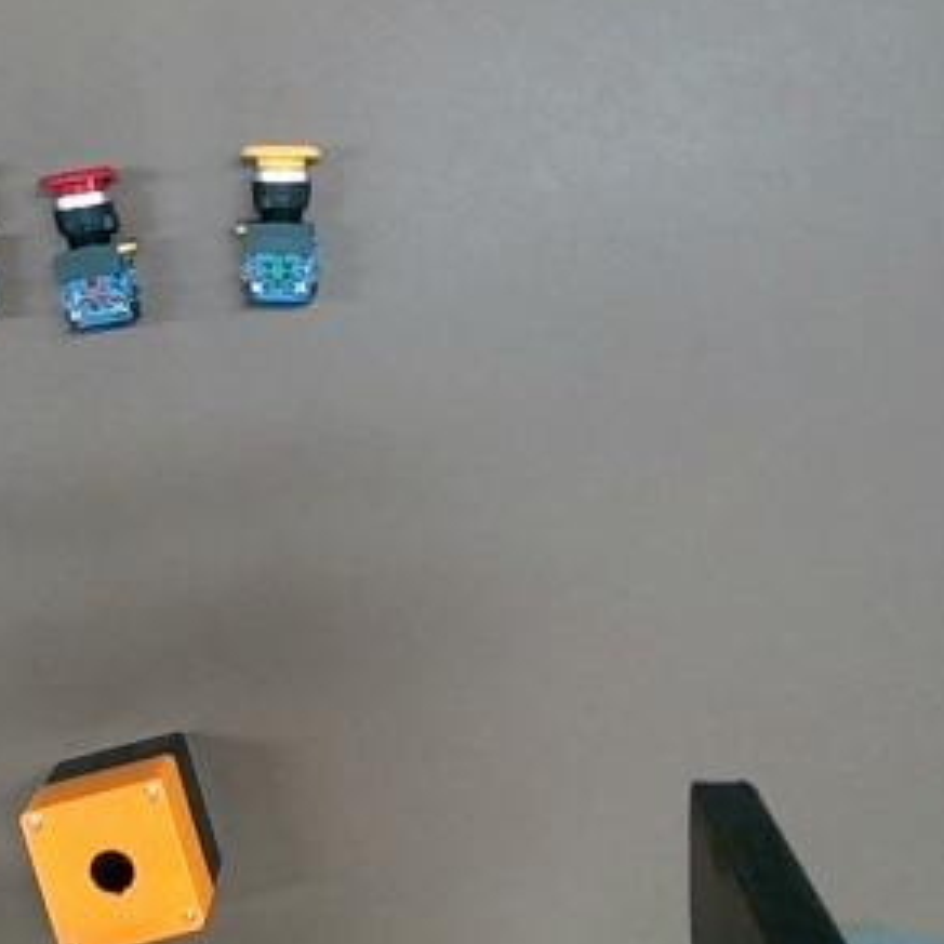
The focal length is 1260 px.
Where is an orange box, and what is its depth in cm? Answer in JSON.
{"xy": [118, 835], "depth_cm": 60.1}
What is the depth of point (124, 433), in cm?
64.8
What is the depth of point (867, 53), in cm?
63.2
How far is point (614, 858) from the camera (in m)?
0.667
